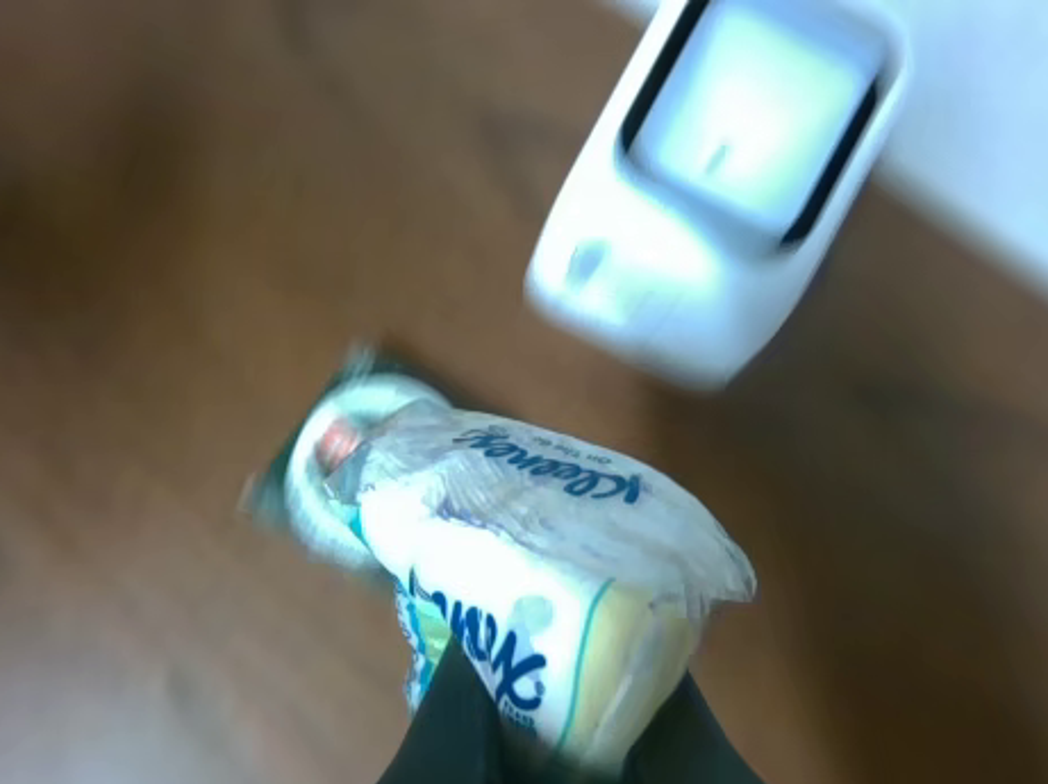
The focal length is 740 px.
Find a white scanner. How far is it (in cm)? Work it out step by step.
Position in the image: (733, 146)
Edges: (605, 105), (838, 229)
Size in pixels = sqrt((838 - 605)**2 + (229 - 105)**2) = 264 px
Real size ~ 8.7 cm
Depth = focal length * real size / size in pixels = 740 * 8.7 / 264 = 24.4 cm
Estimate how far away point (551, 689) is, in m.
0.071
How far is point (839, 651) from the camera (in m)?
0.278
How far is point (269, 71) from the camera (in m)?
0.309
